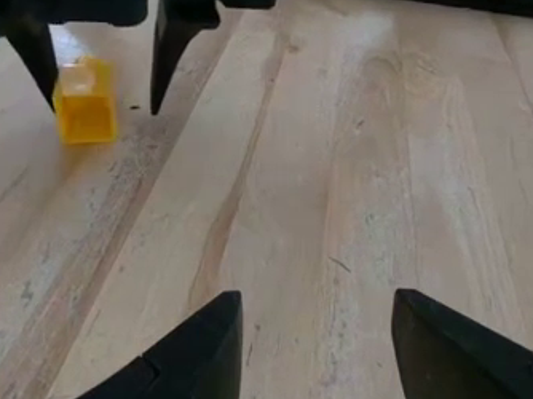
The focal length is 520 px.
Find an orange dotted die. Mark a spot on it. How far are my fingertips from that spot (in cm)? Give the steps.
Where the fingertips would meet: at (316, 309), depth ~ 10.9 cm
Orange dotted die: at (83, 91), depth ~ 28.6 cm
Forward = object depth - fingertip depth = 28.6 - 10.9 = 17.7 cm
Right of the fingertips ~ -11.1 cm
Down from the fingertips ~ -9.0 cm
Straight-line distance = sqrt(forward**2 + right**2 + down**2) = sqrt(17.7**2 + (-11.1)**2 + (-9.0)**2) = 22.7 cm
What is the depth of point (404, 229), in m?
0.270
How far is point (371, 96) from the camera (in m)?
0.370
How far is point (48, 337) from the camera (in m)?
0.206
